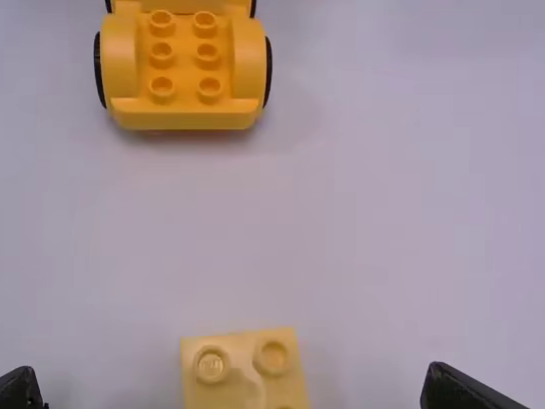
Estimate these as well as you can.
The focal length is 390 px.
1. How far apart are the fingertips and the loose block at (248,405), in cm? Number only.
0.7
